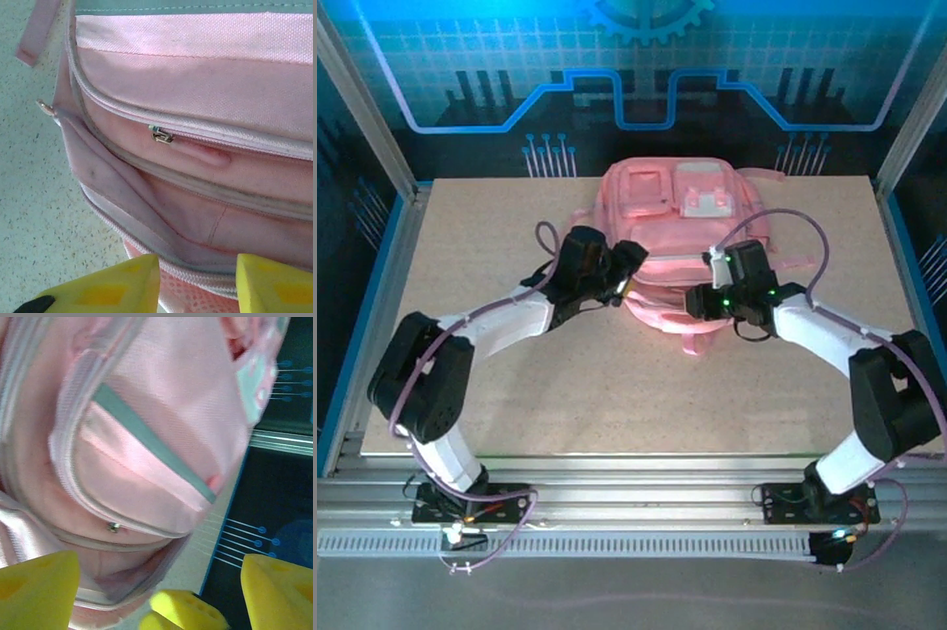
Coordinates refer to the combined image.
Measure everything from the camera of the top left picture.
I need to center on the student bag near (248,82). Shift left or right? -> Right.
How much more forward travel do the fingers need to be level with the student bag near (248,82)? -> 0.049 m.
